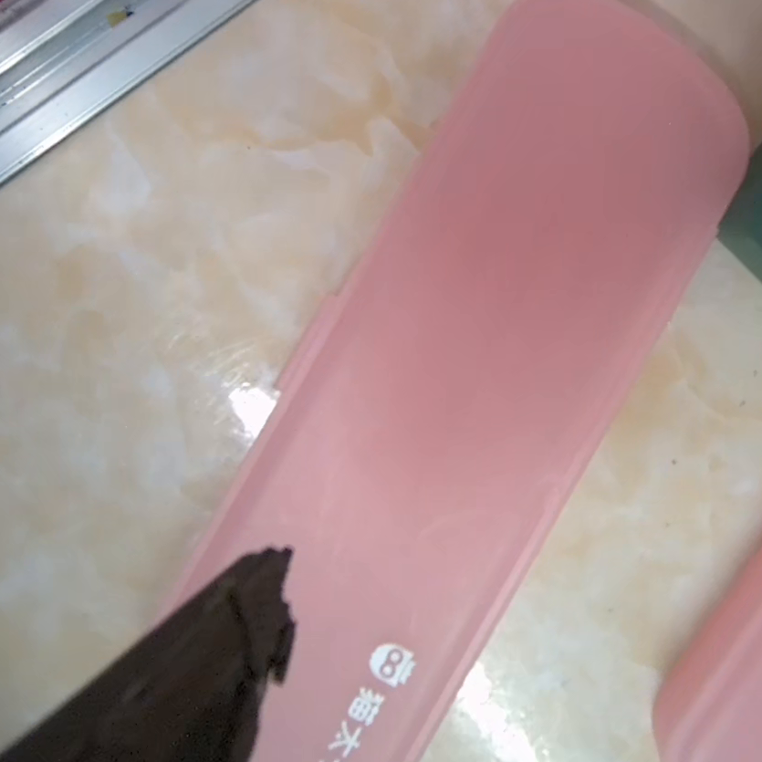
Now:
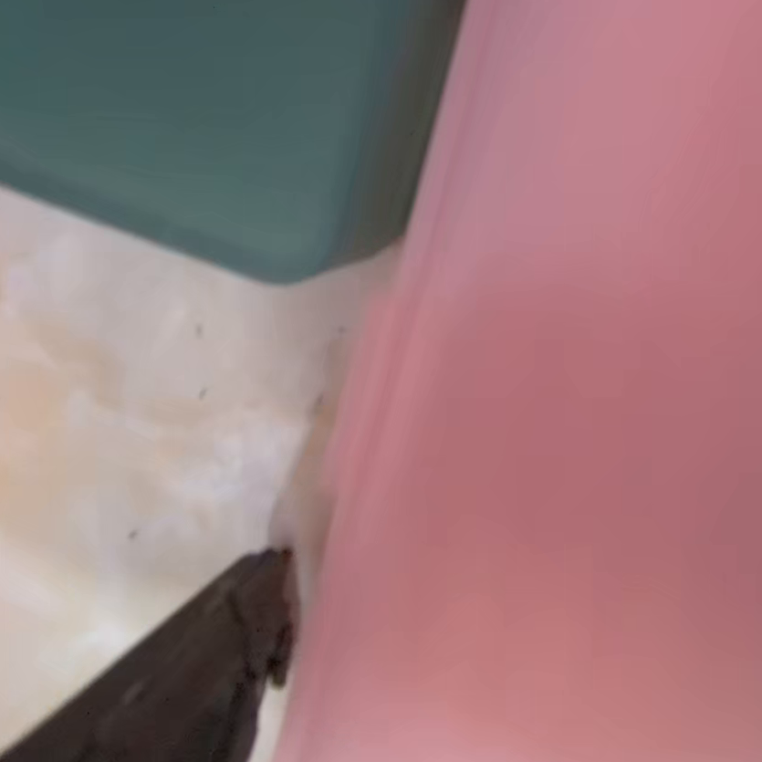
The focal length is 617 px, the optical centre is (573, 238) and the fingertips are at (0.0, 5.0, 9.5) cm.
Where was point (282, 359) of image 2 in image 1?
out of view
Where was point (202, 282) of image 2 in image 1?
out of view
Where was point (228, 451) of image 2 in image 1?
[740, 436]
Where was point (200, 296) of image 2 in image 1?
out of view
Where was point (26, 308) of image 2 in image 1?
[678, 329]
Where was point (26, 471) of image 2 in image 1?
[637, 409]
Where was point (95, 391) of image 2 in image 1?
[691, 381]
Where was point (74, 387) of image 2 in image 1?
[682, 376]
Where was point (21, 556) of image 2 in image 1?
[609, 453]
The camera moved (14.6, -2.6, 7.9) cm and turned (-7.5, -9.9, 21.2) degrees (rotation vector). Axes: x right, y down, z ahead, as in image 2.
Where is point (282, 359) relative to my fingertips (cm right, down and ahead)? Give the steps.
Same point in image 1: out of view, so can't triangulate
Estimated depth ≈ 9.3 cm
Right of the camera = (x − centre x) × depth / focal length = (282 − 573) × 9.3 / 617 = -4.4 cm
Down from the camera = (y − centre y) × depth / focal length = (359 − 238) × 9.3 / 617 = 1.8 cm
From the fingertips = (right, down, depth) − fingertips = (-4.4, 1.8, 9.3) − (0.0, 5.0, 9.5) = (-4.4, -3.2, -0.2) cm
Between the fingers? no
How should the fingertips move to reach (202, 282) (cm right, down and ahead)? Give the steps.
Same point in image 1: out of view, so can't triangulate
Estimated depth ≈ 9.2 cm
Right of the camera = (x − centre x) × depth / focal length = (202 − 573) × 9.2 / 617 = -5.5 cm
Down from the camera = (y − centre y) × depth / focal length = (282 − 238) × 9.2 / 617 = 0.7 cm
From the fingertips = (right, down, depth) − fingertips = (-5.5, 0.7, 9.2) − (0.0, 5.0, 9.5) = (-5.5, -4.3, -0.3) cm
Between the fingers? no
